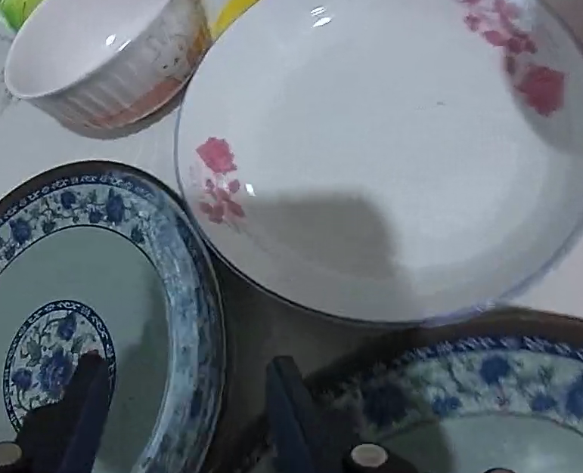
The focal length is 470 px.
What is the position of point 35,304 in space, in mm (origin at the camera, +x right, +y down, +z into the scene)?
(-129, 35, 210)

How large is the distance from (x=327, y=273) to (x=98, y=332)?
0.345ft

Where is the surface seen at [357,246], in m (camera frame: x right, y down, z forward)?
(0.026, 0.004, 0.182)

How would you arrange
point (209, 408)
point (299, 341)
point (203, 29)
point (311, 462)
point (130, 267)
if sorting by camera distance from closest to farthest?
point (311, 462), point (209, 408), point (299, 341), point (130, 267), point (203, 29)

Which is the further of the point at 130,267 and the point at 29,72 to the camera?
the point at 29,72

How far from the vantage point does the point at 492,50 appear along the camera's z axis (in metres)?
0.187

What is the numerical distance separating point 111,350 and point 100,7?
0.206m

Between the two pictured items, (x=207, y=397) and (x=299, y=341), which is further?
(x=299, y=341)

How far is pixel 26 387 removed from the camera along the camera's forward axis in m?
0.193

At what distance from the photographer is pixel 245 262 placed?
16.3 cm

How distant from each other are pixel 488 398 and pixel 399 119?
121 mm

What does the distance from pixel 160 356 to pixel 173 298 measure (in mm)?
24

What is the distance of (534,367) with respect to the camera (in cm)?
13.1

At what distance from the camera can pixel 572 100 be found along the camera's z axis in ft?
0.494

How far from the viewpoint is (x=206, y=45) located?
22.7 centimetres

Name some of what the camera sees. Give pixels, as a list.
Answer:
- ribbed white bowl (110, 38)

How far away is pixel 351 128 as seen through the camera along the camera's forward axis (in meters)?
0.204

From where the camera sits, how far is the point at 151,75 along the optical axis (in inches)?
7.93
